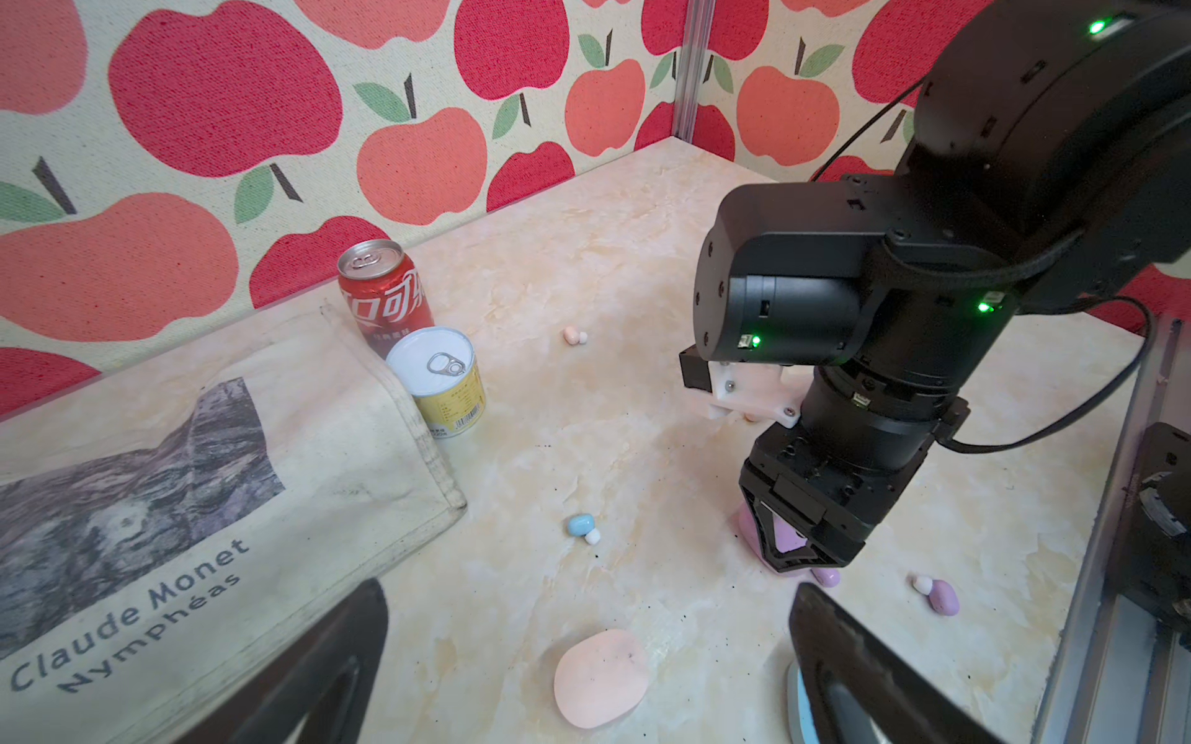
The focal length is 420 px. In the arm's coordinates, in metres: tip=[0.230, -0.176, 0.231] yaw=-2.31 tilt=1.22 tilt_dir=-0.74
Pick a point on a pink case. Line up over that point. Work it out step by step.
Pink case: pixel (599, 676)
Going straight down, the gripper lands at: (585, 708)
Error right in the image ≈ 0.008 m
Error up in the image ≈ 0.014 m
Image right, in the arm's axes = (cos(yaw), sin(yaw)) = (cos(-2.31), sin(-2.31)) = (-0.674, -0.739)
Image up, in the arm's axes = (-sin(yaw), cos(yaw)) = (0.739, -0.674)
Move = error right * image right + error up * image up = 0.008 * (-0.674, -0.739) + 0.014 * (0.739, -0.674) = (0.005, -0.015) m
Target = tip + move = (0.230, -0.176) + (0.005, -0.015) = (0.235, -0.191) m
Distance to move = sqrt(0.005^2 + (-0.015)^2) = 0.016 m
Already lined up (within 0.02 m)? 0.016 < 0.02, so yes
